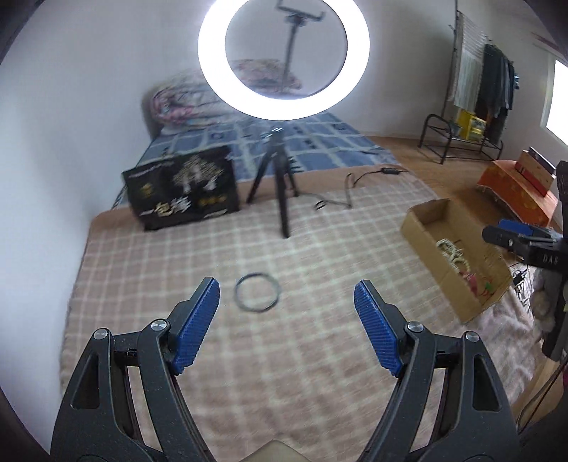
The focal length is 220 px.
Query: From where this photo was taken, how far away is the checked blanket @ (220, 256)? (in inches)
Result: That's 15.0 in.
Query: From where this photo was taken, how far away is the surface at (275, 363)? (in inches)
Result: That's 9.8 in.
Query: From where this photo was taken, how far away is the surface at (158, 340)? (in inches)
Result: That's 2.4 in.
